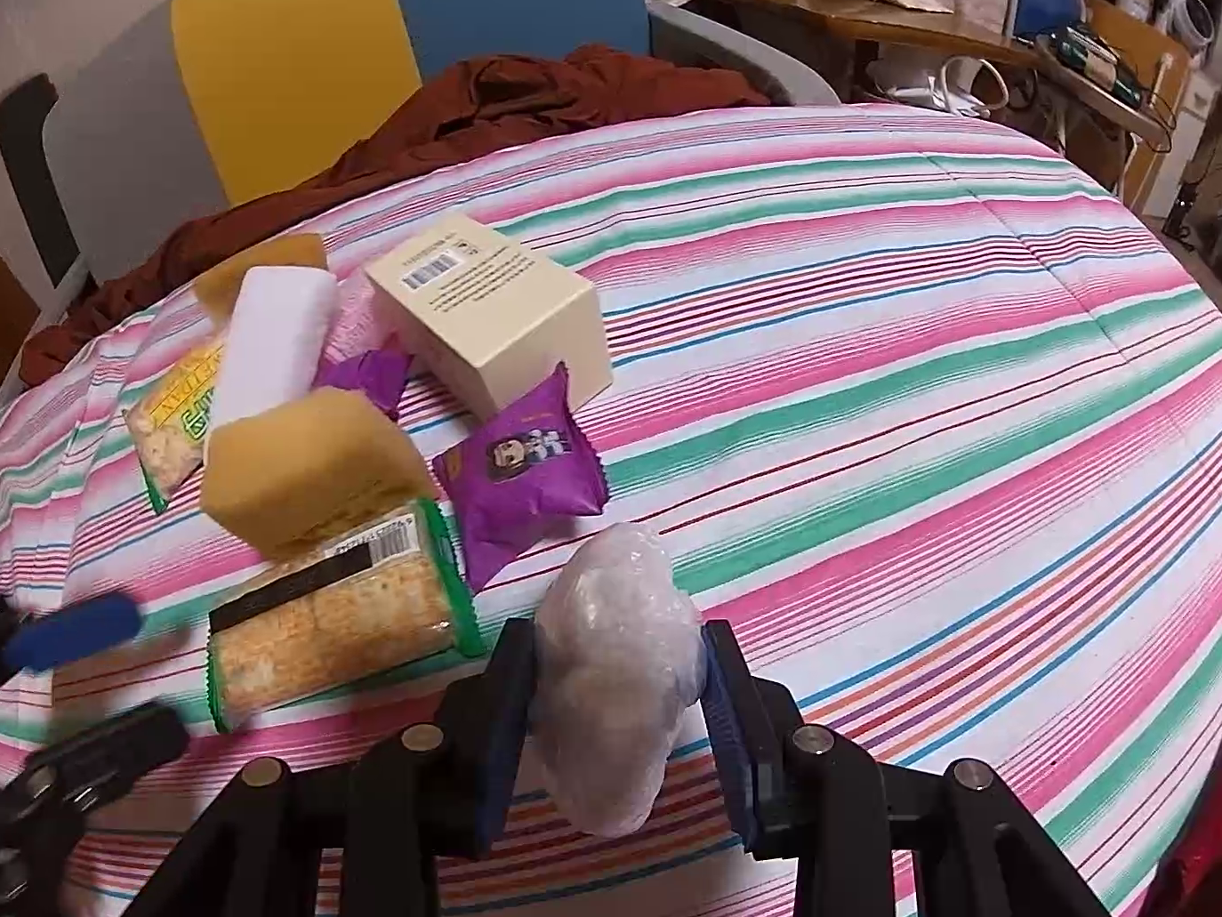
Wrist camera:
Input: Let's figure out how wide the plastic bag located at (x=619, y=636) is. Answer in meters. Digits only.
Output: 0.03
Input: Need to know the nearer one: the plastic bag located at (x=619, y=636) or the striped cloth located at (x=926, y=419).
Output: plastic bag
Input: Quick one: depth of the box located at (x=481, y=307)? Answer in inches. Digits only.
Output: 7
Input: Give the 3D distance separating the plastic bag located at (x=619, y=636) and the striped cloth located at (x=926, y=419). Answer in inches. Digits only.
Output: 6
